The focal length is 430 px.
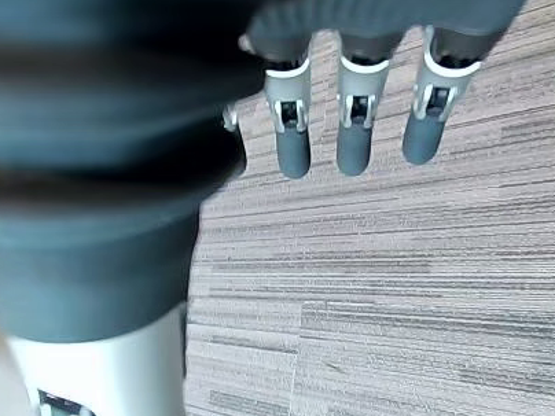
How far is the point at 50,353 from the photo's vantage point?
0.061m

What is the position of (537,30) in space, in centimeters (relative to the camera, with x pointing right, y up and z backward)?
(39.4, 26.5, -70.2)

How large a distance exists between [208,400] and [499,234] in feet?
2.137

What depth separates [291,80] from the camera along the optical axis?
0.129m

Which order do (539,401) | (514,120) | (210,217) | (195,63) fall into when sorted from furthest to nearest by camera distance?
1. (210,217)
2. (514,120)
3. (539,401)
4. (195,63)

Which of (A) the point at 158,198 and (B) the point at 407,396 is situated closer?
(A) the point at 158,198

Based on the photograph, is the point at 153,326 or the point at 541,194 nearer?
the point at 153,326

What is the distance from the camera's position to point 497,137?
2.263 feet

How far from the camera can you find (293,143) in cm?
16.7

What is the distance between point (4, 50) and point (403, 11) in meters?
0.064

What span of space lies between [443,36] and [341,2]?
0.043 metres

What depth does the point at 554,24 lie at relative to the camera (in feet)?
2.263

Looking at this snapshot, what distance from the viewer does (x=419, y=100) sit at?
0.152 m

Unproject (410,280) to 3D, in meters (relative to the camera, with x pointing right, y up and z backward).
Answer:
(0.219, -0.121, -0.710)

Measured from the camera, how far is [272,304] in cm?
86.4

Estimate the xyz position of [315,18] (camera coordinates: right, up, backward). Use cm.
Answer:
(0.6, 2.9, -7.2)

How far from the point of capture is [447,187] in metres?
0.718

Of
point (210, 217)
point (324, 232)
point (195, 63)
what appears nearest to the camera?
point (195, 63)

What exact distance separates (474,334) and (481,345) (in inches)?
0.70

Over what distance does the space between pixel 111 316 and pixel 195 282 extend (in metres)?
0.984

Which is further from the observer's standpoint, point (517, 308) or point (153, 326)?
point (517, 308)

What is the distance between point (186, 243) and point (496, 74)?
0.776 m

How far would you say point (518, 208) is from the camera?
2.115 feet
